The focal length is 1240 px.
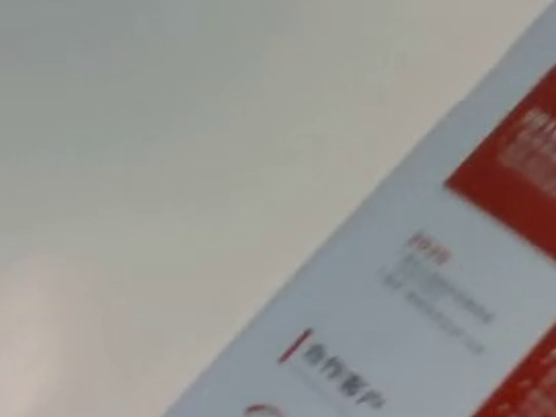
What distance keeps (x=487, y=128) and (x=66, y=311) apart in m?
0.132

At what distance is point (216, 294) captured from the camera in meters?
0.353

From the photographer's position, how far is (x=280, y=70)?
366 millimetres

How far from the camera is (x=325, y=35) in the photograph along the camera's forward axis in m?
0.368

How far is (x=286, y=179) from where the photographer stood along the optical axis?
0.360m

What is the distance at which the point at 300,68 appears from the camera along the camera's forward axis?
0.366 metres

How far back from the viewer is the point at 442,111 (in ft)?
1.198

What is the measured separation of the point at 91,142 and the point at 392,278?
0.098 meters

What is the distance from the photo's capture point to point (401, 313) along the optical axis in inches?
13.44

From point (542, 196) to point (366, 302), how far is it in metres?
0.056

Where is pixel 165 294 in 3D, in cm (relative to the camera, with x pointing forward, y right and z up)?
(35.4, -3.2, -2.5)

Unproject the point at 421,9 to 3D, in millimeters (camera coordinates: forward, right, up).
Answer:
(370, 42, 59)

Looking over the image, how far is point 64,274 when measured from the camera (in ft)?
1.178

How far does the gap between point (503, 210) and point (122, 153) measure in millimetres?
111

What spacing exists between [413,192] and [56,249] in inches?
4.11

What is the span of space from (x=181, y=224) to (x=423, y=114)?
0.254ft

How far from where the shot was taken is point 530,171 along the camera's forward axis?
35.1 centimetres

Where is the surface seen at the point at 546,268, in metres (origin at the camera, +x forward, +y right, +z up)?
(0.338, 0.071, -0.016)
